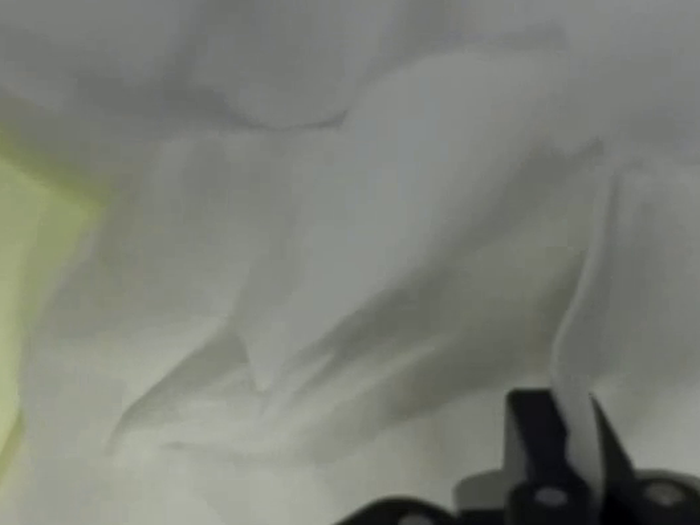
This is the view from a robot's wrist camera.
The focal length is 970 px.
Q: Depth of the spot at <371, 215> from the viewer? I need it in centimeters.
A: 17.0
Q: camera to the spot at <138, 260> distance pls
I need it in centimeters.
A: 17.6
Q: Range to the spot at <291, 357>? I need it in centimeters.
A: 17.6
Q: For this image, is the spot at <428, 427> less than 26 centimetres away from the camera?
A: Yes
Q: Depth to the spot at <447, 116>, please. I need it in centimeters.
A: 16.6
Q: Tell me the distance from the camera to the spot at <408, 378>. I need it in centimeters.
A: 17.7
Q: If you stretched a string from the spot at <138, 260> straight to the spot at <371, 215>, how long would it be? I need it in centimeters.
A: 4.3
